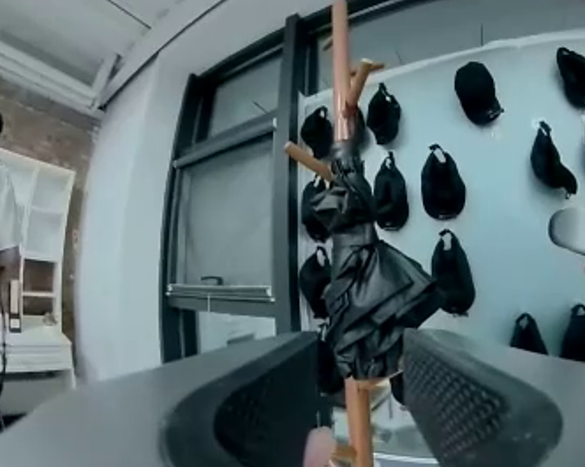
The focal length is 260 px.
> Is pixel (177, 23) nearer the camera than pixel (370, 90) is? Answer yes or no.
No.
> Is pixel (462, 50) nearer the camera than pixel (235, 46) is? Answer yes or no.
Yes.
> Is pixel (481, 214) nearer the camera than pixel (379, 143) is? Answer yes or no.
Yes.
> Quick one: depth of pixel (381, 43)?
It's 1.096 m away.
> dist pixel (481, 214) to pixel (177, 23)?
Roughly 2.119 m.
